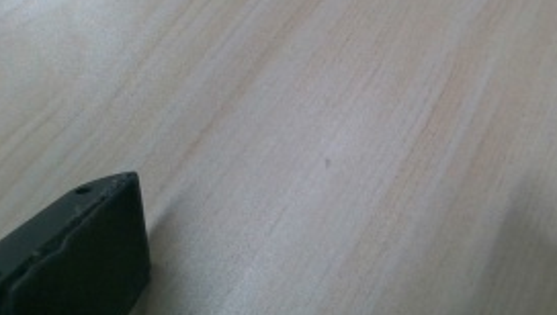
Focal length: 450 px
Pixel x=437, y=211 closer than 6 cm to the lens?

no

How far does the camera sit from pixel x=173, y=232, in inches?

approx. 4.1 in

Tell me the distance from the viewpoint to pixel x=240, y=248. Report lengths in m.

approx. 0.102 m

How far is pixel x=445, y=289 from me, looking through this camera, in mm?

approx. 94 mm

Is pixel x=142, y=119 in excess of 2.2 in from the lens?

yes

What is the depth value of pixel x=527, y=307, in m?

approx. 0.091 m

